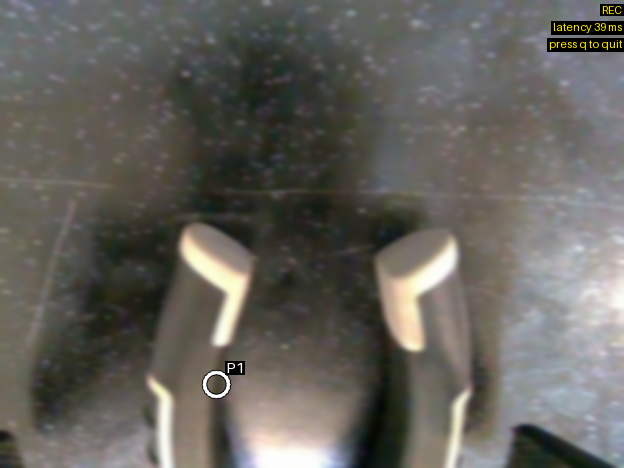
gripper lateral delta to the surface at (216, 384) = left: 0.6 cm
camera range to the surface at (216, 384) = 8.6 cm
